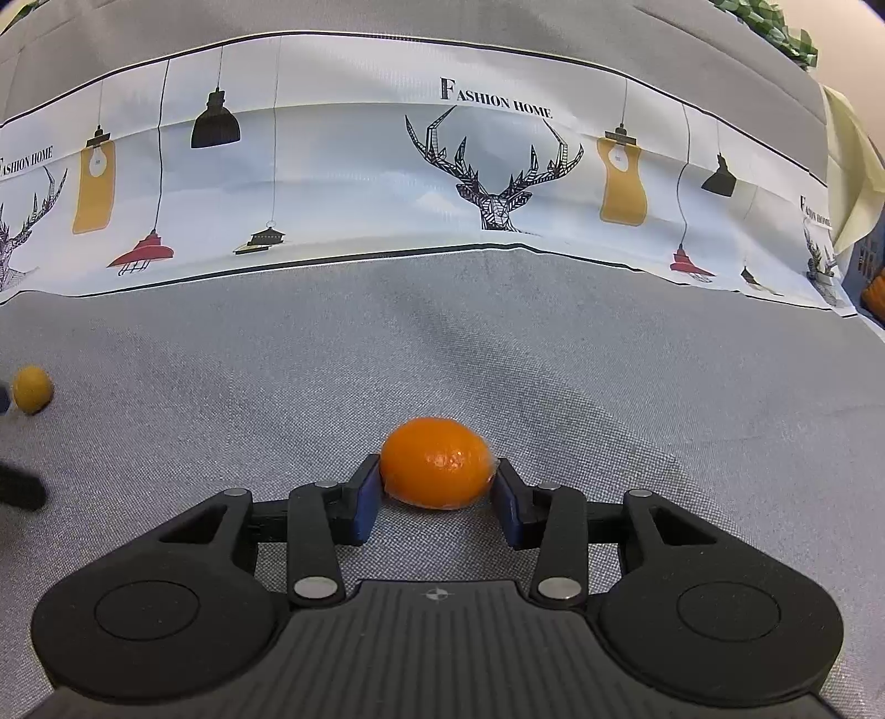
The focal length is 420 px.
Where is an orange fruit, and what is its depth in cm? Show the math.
Location: (437, 463)
Edge pixels: (379, 461), (495, 466)
Apparent span = sqrt((495 - 379)^2 + (466 - 461)^2) = 116 px
Actual span ≈ 3.7 cm
Distance = focal length * actual span / apparent span = 420 * 3.7 / 116 = 13.4 cm
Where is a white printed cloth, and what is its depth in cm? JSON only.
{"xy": [343, 182], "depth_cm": 37.6}
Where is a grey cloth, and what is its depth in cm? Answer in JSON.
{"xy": [608, 375], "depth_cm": 21.4}
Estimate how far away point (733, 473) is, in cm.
15.5
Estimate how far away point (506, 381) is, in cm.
20.6
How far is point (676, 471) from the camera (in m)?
0.151
